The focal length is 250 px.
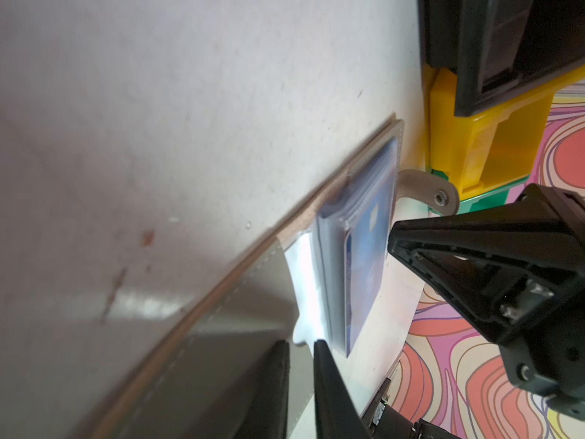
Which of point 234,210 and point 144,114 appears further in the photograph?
point 234,210

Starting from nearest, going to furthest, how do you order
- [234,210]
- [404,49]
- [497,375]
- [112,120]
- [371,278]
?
1. [112,120]
2. [234,210]
3. [404,49]
4. [371,278]
5. [497,375]

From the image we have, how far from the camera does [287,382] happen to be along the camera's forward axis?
8.4 cm

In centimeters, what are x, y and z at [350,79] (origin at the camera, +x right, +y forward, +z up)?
(2.0, 8.0, 4.3)

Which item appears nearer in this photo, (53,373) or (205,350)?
(53,373)

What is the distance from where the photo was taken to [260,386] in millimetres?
71

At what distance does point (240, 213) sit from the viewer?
0.063 metres

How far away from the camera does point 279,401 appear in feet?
0.219

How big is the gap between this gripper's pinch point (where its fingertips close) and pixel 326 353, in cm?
1.6

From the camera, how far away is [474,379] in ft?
1.961

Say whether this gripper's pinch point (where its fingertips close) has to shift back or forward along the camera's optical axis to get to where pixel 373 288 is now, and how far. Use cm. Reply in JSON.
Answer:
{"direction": "forward", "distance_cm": 6.8}

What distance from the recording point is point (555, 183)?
58.2cm

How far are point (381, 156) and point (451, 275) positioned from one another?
89 millimetres

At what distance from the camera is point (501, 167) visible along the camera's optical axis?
0.725ft

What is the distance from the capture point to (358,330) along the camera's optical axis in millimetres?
157

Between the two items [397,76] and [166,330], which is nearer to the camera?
[166,330]

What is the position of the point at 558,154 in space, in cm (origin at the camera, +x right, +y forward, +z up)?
(66.9, 58.9, 15.3)

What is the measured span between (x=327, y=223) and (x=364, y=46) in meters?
0.059

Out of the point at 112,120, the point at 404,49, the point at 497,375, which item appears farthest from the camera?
the point at 497,375

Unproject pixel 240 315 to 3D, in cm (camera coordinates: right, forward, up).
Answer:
(-1.6, 7.4, -2.7)

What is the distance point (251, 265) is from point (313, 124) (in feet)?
0.141

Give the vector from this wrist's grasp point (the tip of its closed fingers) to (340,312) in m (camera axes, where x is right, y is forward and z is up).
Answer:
(0.022, 0.030, 0.005)

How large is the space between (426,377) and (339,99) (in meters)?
0.799

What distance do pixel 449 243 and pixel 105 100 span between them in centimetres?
16.0

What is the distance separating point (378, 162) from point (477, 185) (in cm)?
16.3

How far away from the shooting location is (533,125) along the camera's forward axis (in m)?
0.217

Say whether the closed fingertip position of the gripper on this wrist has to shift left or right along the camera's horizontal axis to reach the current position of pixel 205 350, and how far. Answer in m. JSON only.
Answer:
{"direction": "left", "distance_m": 0.026}
